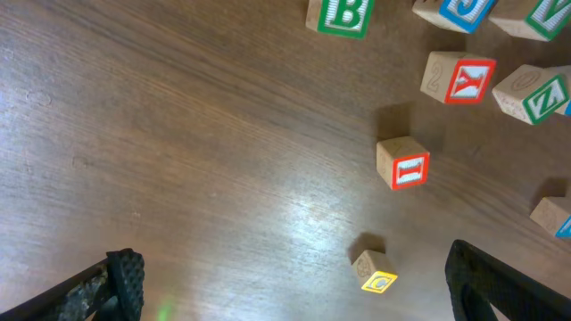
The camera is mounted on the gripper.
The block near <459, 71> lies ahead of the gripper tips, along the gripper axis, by 5.1in.
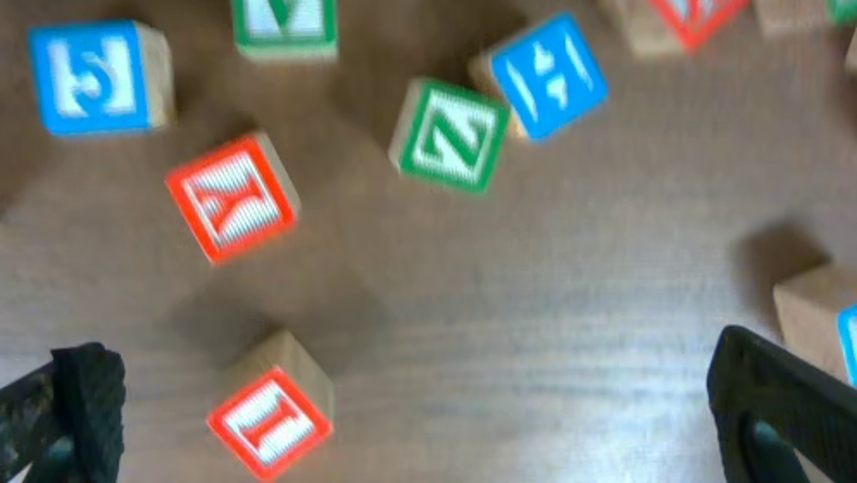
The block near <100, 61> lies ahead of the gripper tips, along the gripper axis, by 3.5in.
